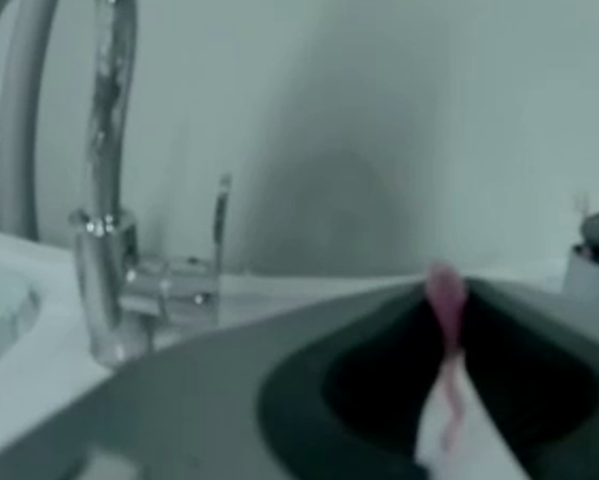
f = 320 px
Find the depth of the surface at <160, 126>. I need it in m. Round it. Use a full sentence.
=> In camera coordinates, the surface at <160, 126> has a depth of 0.39 m.
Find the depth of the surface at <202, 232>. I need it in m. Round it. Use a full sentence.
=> In camera coordinates, the surface at <202, 232> has a depth of 0.44 m.
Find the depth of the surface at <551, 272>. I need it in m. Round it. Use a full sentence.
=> In camera coordinates, the surface at <551, 272> has a depth of 0.35 m.
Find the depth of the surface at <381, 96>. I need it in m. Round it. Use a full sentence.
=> In camera coordinates, the surface at <381, 96> has a depth of 0.37 m.
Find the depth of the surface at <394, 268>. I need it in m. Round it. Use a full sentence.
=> In camera coordinates, the surface at <394, 268> has a depth of 0.47 m.
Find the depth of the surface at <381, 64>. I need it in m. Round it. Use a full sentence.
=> In camera coordinates, the surface at <381, 64> has a depth of 0.36 m.
